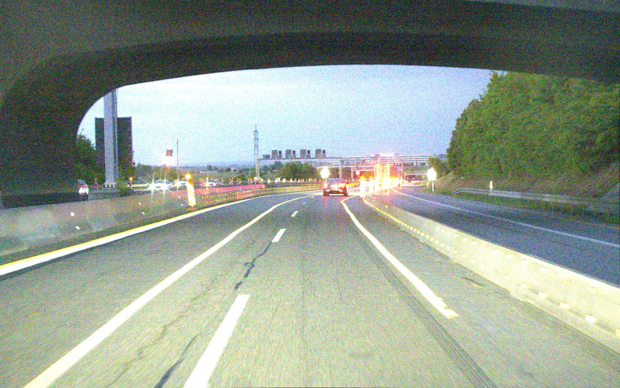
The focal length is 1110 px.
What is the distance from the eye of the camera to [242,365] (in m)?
8.81

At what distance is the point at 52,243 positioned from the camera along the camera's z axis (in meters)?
23.2

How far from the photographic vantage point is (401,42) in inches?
1748

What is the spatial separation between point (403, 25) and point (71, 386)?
29.8 metres

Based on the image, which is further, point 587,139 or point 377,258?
point 587,139

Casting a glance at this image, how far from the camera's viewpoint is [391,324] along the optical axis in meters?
11.2

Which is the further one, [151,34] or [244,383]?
[151,34]

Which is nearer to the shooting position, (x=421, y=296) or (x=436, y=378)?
(x=436, y=378)

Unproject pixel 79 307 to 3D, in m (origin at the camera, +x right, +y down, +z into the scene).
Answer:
(-2.60, 1.32, 12.60)

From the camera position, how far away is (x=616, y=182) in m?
56.9

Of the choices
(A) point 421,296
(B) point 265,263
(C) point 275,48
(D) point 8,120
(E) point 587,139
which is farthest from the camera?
(E) point 587,139

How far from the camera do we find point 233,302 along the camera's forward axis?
13.1m

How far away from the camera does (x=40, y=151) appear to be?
34.4 metres

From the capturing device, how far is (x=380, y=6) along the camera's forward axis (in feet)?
117

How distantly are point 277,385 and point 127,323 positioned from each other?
3573 mm

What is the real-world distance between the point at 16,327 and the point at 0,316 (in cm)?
93

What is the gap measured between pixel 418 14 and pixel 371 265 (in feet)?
65.2

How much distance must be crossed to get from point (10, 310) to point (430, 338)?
4.72m

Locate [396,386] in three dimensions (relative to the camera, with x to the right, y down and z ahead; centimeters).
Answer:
(63, 140, 794)

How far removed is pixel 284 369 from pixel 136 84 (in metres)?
33.7

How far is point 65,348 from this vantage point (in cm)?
964

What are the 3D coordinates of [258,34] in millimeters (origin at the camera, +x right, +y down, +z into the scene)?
(-1544, -4775, 34306)

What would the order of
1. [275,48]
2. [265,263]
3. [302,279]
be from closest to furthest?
[302,279] < [265,263] < [275,48]
